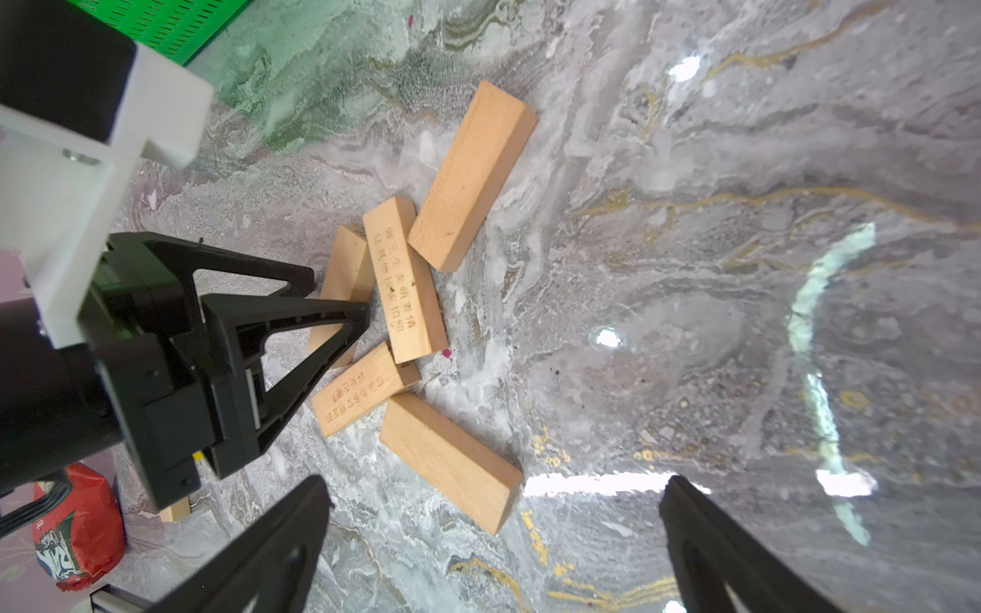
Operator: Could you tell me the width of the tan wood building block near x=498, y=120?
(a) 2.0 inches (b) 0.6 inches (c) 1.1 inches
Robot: c
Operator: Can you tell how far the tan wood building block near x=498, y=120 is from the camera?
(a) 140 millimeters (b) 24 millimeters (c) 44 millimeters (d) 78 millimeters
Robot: a
